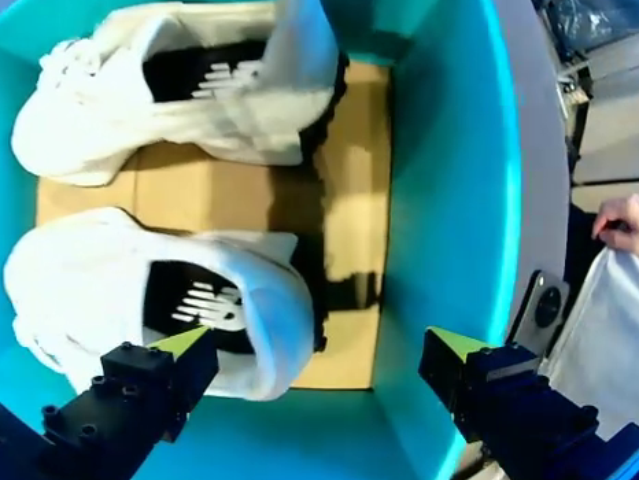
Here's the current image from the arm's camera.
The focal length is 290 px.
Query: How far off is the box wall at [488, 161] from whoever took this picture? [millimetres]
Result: Somewhere near 99 millimetres.
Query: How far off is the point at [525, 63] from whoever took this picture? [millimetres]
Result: Somewhere near 228 millimetres.
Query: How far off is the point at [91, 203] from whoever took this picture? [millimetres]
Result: Somewhere near 202 millimetres.
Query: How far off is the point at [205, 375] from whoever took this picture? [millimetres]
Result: Somewhere near 93 millimetres.
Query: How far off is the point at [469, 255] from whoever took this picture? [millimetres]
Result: Somewhere near 113 millimetres.
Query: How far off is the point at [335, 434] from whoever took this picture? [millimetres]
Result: Somewhere near 169 millimetres.
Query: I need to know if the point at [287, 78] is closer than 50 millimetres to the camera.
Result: no
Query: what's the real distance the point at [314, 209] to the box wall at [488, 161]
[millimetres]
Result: It comes to 140 millimetres.
